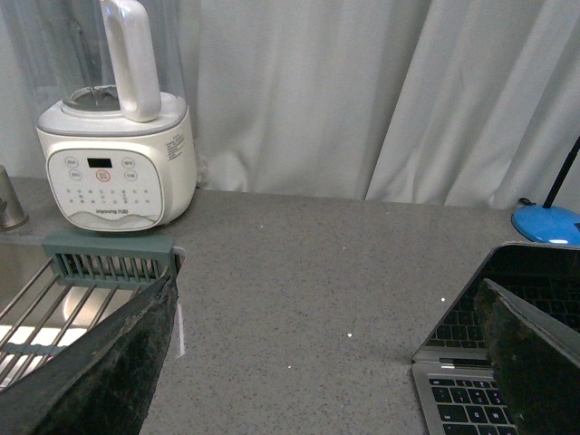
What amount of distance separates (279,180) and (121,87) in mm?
310

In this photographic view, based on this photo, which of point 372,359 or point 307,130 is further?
point 307,130

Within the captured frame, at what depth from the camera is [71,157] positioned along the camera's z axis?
474mm

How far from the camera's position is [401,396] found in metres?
0.373

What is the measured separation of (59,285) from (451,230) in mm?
659

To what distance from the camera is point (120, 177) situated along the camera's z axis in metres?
0.494

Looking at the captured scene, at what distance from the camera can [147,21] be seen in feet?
1.421

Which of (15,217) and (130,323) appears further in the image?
(15,217)

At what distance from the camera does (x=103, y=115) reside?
50.2 centimetres

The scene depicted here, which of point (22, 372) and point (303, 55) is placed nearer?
point (22, 372)

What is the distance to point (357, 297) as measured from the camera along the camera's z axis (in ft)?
1.601

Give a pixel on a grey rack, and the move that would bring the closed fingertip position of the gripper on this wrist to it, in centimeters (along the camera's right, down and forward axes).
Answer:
(109, 258), offset (-28.8, 3.7, 45.1)

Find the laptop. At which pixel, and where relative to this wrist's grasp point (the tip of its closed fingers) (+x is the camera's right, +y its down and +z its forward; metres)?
(462, 395), offset (0.168, 0.160, 0.267)

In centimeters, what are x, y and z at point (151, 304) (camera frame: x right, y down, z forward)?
(-3.1, 1.9, 8.2)

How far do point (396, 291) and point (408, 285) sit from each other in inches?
1.02

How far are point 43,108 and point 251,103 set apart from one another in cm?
31.8

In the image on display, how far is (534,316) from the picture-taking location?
3.14 inches

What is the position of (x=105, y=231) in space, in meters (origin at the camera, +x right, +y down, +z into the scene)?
(-0.277, 0.014, 0.540)

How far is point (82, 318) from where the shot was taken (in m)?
0.527
